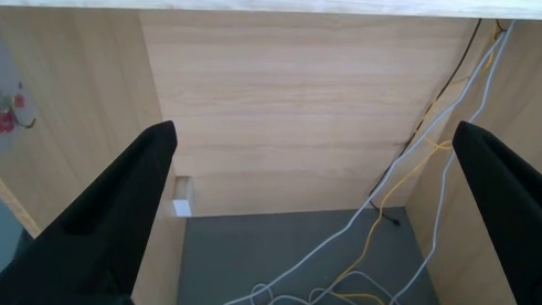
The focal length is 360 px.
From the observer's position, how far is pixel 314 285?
101.1 centimetres

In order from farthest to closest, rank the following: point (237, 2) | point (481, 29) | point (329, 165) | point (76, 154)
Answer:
point (329, 165) > point (481, 29) > point (76, 154) > point (237, 2)

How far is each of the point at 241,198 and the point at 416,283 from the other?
55.7cm

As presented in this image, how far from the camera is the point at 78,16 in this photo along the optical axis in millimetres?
443

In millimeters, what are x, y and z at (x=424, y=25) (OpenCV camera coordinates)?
(308, -253, 723)

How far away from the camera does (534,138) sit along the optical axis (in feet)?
2.168

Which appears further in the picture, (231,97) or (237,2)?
(231,97)

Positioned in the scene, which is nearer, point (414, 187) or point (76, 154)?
point (76, 154)

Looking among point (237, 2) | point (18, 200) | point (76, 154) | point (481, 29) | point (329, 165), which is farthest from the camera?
point (329, 165)

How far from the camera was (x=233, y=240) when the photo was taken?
1077 millimetres

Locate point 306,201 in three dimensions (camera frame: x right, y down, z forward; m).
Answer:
(0.106, 0.154, 1.117)

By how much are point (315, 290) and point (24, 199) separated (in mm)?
797

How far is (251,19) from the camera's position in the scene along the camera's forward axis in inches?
26.95

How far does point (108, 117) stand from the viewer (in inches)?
20.97

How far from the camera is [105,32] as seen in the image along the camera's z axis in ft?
1.680

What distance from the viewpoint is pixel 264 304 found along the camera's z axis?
976mm

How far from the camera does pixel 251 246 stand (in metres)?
1.067

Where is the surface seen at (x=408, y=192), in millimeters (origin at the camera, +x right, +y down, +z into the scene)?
(425, 129, 1118)

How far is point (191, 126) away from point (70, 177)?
415 millimetres

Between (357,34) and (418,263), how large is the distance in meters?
0.703

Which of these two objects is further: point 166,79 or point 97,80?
point 166,79

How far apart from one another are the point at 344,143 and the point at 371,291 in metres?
0.421

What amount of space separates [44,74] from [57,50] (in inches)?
1.46
